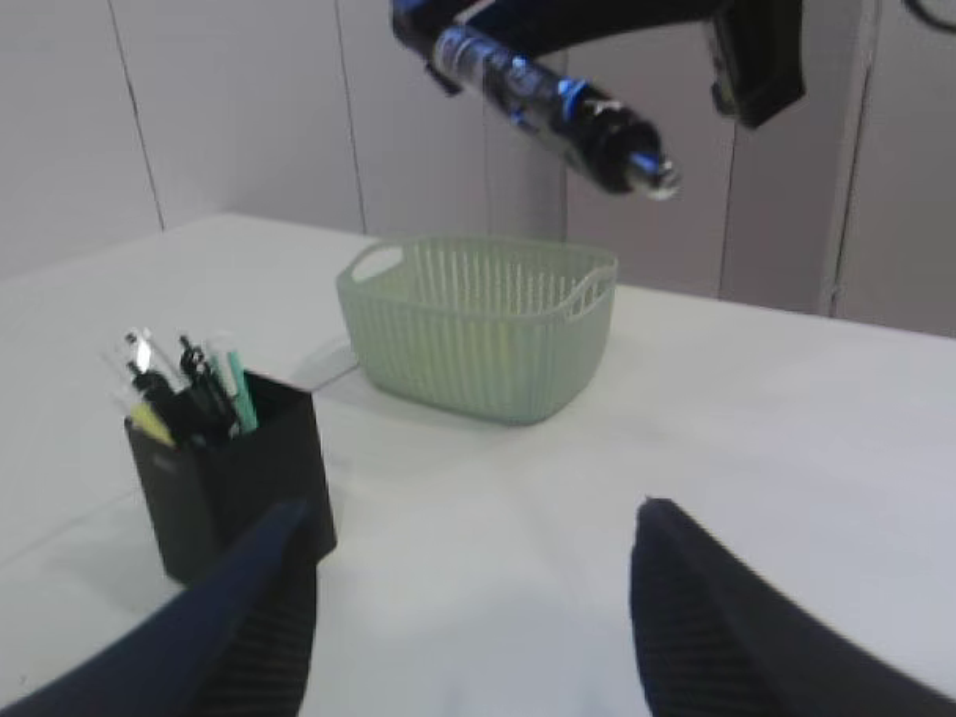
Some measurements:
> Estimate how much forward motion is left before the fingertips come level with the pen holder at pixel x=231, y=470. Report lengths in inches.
9.4
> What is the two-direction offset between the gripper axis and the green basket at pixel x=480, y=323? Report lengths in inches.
0.4 to the right / 3.8 down
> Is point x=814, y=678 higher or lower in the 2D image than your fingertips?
lower
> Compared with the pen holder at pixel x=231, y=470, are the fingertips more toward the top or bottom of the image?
bottom
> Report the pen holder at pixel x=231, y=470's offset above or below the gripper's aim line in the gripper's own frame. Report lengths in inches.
4.7 down
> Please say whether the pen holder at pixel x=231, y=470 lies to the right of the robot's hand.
no
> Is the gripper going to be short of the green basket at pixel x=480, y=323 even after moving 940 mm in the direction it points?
no
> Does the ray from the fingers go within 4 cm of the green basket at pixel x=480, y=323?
no
